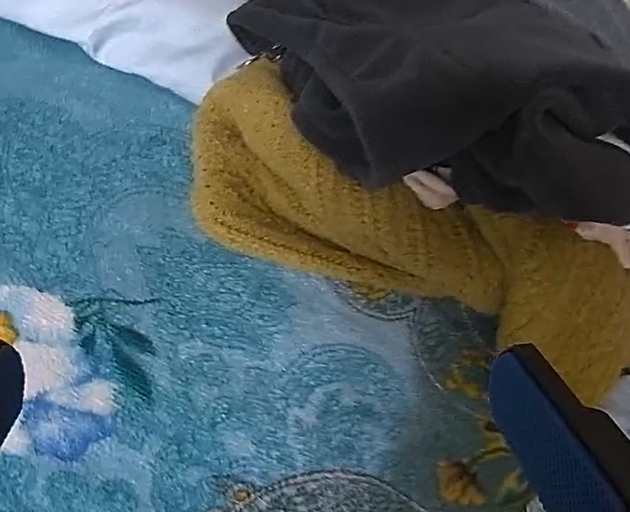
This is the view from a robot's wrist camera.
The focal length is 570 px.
<question>At what distance from the camera does pixel <126, 198> appear?</question>
<answer>The depth is 303 millimeters.</answer>
<question>Need the farther of pixel <105, 501> and pixel <90, 54> from the camera.</question>
<answer>It's pixel <90, 54>.</answer>
<question>How far is it from pixel <126, 198> over to pixel <158, 394>?</question>
<answer>I'd say 116 millimeters.</answer>
<question>How far from the camera would you say pixel <123, 342> is?</question>
<answer>254 millimeters.</answer>
<question>how far away is pixel <494, 50> from the camera in this shot</question>
<answer>It's about 240 millimeters away.</answer>
<question>What's the as-the-crow-flies distance from pixel <90, 54> to pixel <494, 50>?</question>
<answer>Just about 267 millimeters.</answer>
